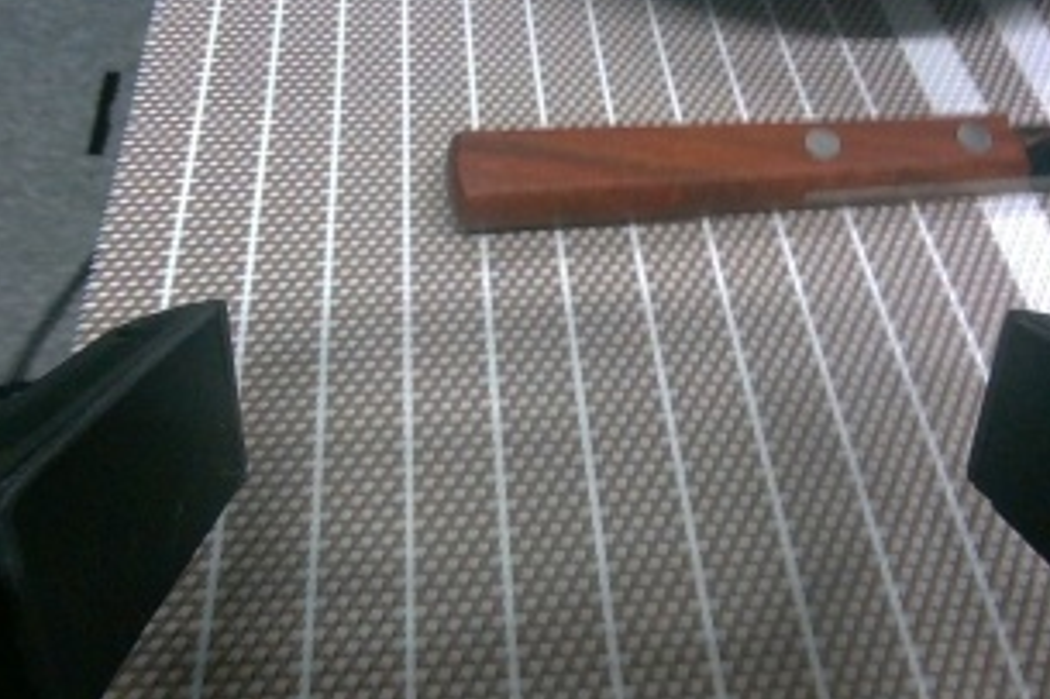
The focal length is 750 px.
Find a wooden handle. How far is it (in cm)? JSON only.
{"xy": [662, 173], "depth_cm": 12.3}
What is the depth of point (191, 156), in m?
0.135
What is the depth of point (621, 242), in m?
0.128
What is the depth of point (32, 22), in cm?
103.0
